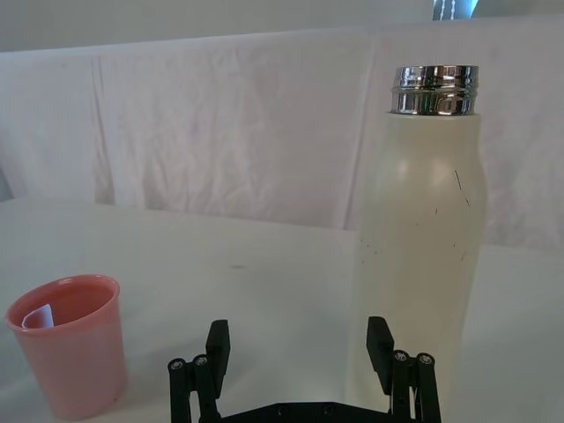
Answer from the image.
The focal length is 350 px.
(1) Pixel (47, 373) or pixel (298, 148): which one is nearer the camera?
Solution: pixel (47, 373)
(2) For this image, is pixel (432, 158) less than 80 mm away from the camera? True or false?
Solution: false
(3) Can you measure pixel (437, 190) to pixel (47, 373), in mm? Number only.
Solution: 257
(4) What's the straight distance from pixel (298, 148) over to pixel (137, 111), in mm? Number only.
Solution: 341
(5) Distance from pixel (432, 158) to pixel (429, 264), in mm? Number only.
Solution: 51
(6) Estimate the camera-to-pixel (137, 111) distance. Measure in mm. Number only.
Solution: 689
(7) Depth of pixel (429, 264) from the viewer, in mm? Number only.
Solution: 168
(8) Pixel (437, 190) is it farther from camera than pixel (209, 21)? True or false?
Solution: false
